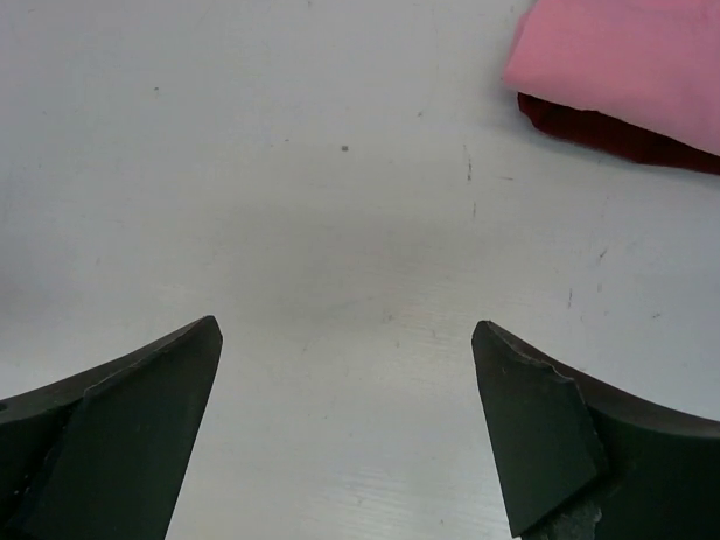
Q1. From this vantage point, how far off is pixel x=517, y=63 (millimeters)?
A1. 338 millimeters.

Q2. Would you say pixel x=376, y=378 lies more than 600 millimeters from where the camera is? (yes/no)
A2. No.

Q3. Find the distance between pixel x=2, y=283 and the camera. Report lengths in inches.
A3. 17.4 inches.

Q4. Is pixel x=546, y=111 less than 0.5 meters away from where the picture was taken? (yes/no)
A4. Yes.

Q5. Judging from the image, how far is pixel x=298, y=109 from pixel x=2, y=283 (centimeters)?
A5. 33.2 centimeters.

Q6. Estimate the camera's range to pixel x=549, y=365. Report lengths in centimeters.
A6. 10.5 centimeters.

